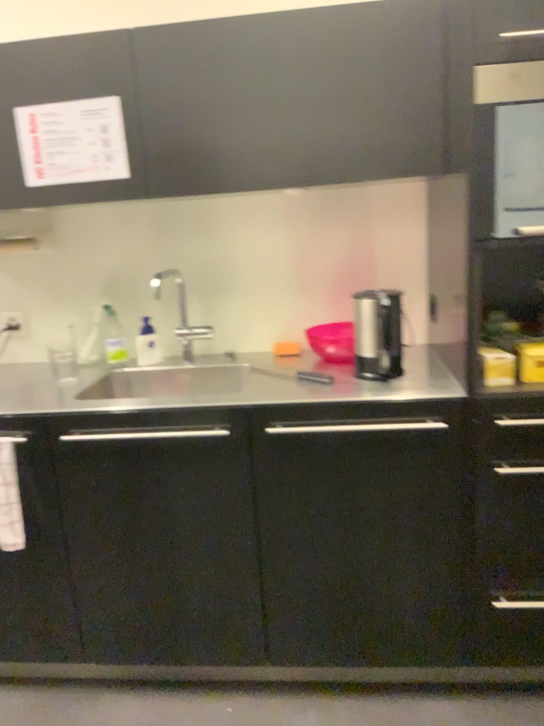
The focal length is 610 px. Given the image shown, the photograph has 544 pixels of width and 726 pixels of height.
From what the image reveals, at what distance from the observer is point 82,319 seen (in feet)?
7.25

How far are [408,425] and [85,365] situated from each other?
1224 millimetres

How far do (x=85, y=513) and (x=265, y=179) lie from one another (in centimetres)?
106

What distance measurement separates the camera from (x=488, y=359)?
1.69 metres

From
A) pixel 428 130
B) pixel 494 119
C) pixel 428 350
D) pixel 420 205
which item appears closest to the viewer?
pixel 494 119

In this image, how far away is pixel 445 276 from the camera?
6.66 ft

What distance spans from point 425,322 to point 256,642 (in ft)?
3.58

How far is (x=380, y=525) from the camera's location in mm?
1633

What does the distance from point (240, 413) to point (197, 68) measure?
3.07ft

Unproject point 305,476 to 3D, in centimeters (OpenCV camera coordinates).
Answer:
(9, 30, 162)

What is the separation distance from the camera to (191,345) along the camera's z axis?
218 centimetres

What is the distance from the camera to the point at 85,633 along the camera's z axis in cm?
184

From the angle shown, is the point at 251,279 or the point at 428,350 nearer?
the point at 428,350

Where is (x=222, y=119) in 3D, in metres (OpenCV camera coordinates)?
(-0.13, -0.67, 1.66)

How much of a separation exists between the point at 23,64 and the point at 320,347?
1.20m

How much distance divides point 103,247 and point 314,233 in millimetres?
742

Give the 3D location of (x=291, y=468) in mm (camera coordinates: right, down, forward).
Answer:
(51, 276, 1616)

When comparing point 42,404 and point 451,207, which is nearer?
point 42,404

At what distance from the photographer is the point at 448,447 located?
5.12 feet

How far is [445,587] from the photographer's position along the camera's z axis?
1.66 metres

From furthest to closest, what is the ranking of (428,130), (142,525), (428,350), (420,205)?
(420,205) > (428,350) > (142,525) > (428,130)

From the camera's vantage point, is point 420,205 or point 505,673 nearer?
point 505,673

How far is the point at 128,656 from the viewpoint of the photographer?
1.85m
